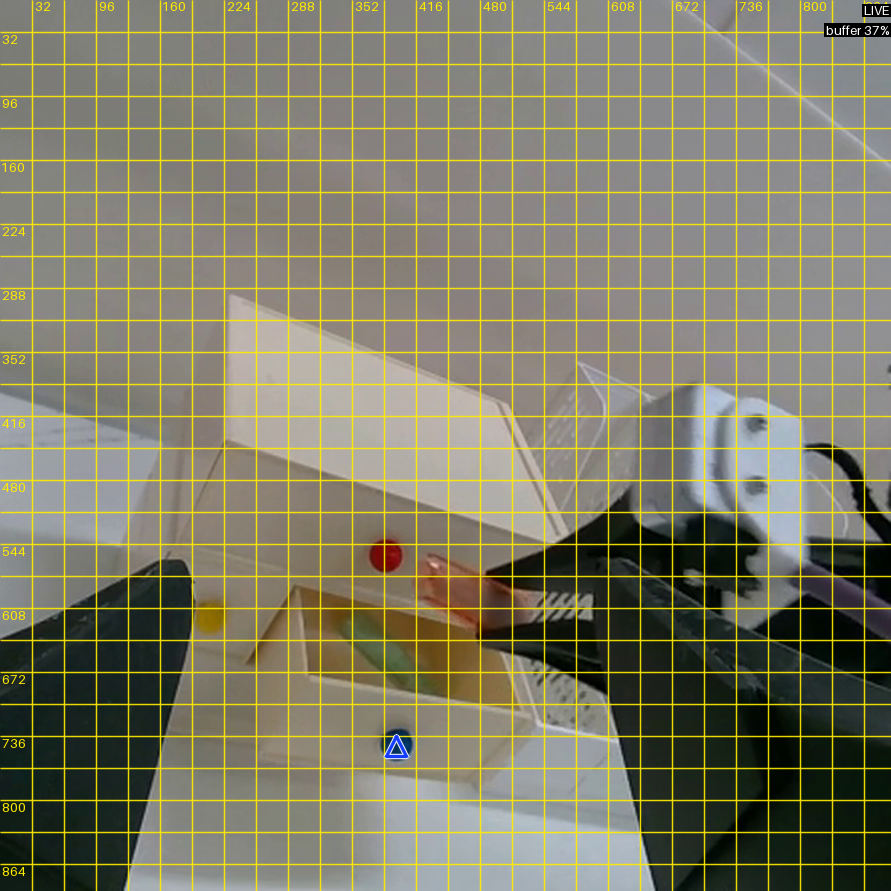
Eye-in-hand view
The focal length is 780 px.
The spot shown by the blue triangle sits 333 millimeters from the gripper's fingertips.
